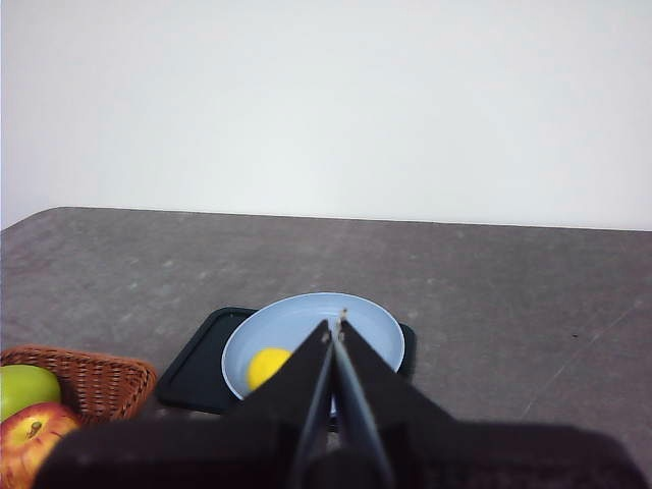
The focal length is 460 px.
For this photo, is point (237,335) or point (295,239) closer to the camera?
Point (237,335)

point (632,216) vs point (473,356), which is further away
Point (632,216)

Say which is nearer to the lens: point (172,391) or point (297,91).
Point (172,391)

